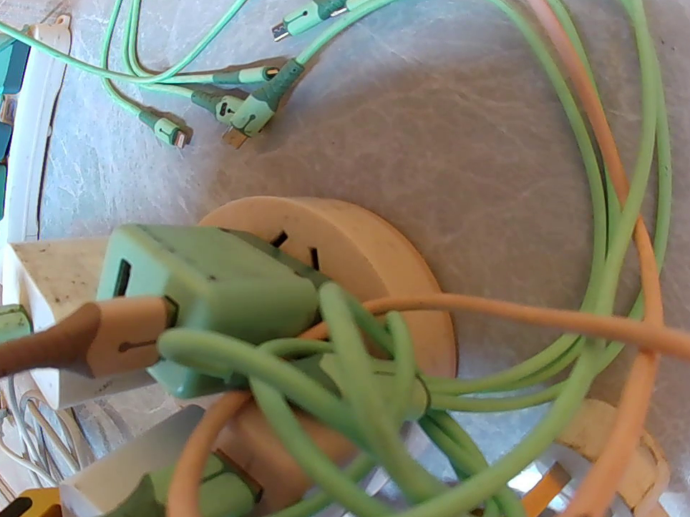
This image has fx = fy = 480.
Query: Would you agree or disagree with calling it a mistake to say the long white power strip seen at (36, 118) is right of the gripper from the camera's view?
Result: agree
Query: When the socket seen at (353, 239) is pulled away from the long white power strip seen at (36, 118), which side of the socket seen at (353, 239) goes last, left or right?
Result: left
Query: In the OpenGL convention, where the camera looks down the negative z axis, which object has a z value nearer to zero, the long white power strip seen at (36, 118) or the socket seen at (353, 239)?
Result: the socket
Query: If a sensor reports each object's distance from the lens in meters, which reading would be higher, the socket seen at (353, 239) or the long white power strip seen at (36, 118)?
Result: the long white power strip
